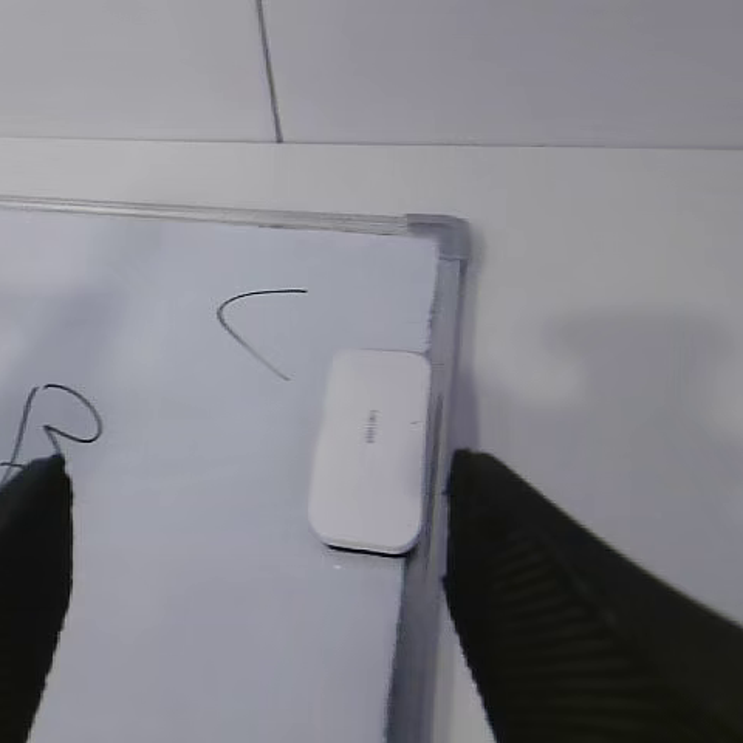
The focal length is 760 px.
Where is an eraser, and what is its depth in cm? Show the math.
Location: (372, 448)
Edge pixels: (316, 447), (427, 455)
Apparent size = sqrt((427 - 316)**2 + (455 - 447)**2) = 111 px
Actual size ~ 6.2 cm
Distance = focal length * actual size / apparent size = 760 * 6.2 / 111 = 42.5 cm
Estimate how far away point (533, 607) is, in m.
0.09
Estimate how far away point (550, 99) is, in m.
0.61
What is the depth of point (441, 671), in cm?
39.0
